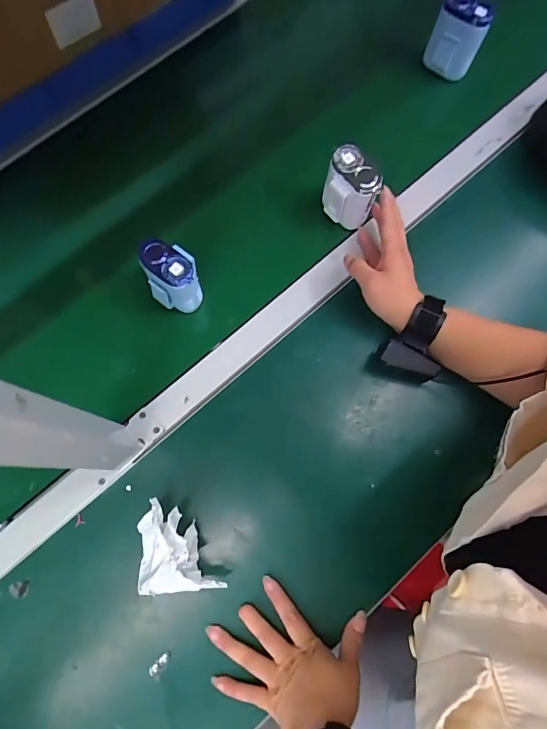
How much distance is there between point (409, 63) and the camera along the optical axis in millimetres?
638

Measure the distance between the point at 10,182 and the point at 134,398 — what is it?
0.38m

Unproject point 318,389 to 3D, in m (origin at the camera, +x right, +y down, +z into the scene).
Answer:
(0.056, 0.032, 0.518)

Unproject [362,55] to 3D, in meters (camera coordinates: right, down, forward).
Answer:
(0.131, -0.458, 0.637)

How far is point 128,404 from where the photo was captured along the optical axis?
624mm

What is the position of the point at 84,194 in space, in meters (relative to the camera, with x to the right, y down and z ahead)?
(-0.329, -0.294, 0.715)

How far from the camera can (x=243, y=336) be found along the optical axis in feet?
1.66

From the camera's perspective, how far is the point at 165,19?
0.57 m

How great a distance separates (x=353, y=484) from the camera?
1.689ft

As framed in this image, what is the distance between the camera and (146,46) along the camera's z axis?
1.933 ft

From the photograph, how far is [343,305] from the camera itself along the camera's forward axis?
0.53 m

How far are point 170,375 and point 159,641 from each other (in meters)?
0.35

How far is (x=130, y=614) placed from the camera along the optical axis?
0.43 meters

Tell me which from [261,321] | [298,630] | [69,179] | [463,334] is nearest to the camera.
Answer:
[298,630]

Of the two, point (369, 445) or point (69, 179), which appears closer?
point (369, 445)

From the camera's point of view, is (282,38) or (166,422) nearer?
(166,422)

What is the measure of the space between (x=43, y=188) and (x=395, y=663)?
34.39 inches

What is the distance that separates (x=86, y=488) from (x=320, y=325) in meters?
0.34

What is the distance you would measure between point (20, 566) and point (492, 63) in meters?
0.92

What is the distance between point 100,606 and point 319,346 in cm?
39.0

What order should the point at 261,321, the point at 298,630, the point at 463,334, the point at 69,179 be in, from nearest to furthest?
the point at 298,630 < the point at 463,334 < the point at 261,321 < the point at 69,179

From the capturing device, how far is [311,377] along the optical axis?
0.52 m
